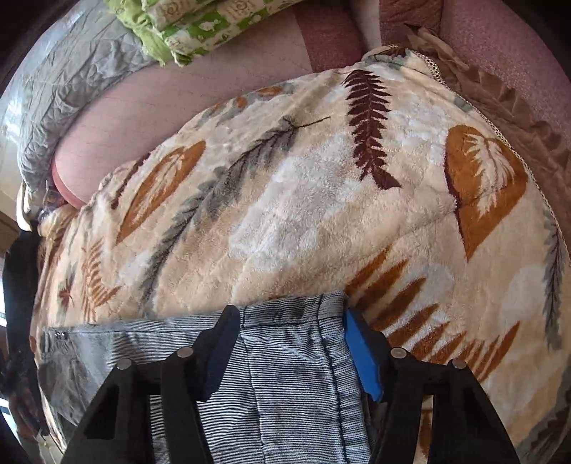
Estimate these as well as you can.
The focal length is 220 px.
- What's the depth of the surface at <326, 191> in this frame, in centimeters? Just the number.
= 16.1
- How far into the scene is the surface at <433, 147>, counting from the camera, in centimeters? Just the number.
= 15.0
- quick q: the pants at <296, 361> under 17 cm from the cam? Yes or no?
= yes
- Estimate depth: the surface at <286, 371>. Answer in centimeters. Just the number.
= 12.0
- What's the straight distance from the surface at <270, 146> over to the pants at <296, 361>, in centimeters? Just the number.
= 18.3
